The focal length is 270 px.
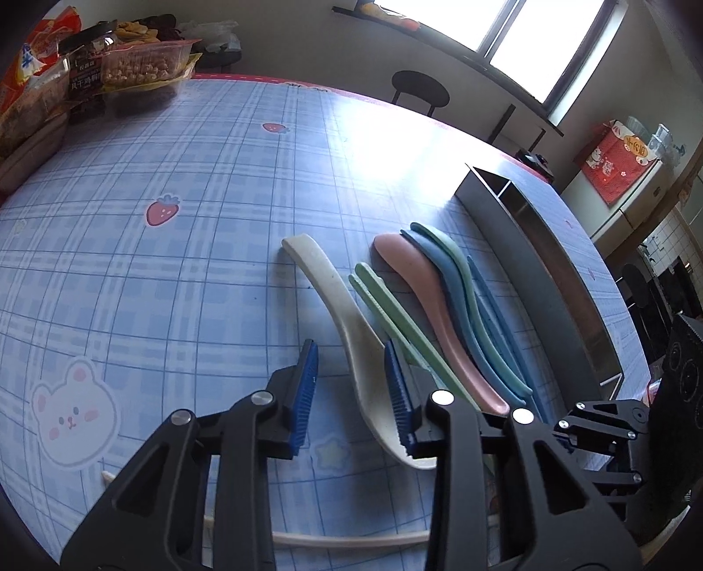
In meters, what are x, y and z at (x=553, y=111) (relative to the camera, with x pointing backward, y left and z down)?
(-1.151, -1.354, -1.142)

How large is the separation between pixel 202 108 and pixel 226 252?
9.14 inches

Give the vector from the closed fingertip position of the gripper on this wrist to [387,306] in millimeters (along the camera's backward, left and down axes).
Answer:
(-14, -19, -22)

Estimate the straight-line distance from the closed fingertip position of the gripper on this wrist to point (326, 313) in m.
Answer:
0.027

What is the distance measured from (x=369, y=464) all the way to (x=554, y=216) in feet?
1.864

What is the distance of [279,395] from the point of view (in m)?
0.079

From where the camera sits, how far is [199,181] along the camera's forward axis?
170 mm

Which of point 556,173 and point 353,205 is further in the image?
point 556,173

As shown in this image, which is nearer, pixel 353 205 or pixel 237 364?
pixel 237 364

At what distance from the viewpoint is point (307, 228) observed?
177mm

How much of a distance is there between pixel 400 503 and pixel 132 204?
244 millimetres

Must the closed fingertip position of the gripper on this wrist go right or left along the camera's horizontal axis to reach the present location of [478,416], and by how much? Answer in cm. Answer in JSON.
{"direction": "right", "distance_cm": 3.9}

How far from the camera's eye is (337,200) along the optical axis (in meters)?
0.204

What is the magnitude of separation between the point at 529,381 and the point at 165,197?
0.298 metres

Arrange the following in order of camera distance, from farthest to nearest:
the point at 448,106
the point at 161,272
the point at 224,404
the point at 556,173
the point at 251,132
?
the point at 556,173 > the point at 448,106 > the point at 251,132 > the point at 161,272 > the point at 224,404

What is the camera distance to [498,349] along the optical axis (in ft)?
0.563

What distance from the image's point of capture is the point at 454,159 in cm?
36.0

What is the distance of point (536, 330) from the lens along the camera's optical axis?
0.201 m

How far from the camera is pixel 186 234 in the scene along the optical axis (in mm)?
143

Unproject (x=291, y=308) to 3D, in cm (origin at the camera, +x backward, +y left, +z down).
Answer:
(-14.1, 3.2, 1.4)

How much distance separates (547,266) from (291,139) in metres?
0.314

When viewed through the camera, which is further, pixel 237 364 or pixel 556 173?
pixel 556 173

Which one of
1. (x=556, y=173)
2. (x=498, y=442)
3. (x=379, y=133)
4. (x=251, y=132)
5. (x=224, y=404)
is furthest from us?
(x=556, y=173)

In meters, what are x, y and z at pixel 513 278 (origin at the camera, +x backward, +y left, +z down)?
(-0.224, -0.153, -0.003)

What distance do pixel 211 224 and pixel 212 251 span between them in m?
0.023

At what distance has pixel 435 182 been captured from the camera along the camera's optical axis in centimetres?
28.5

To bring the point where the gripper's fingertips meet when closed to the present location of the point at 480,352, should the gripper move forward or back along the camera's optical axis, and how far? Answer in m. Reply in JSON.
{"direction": "forward", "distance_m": 0.020}
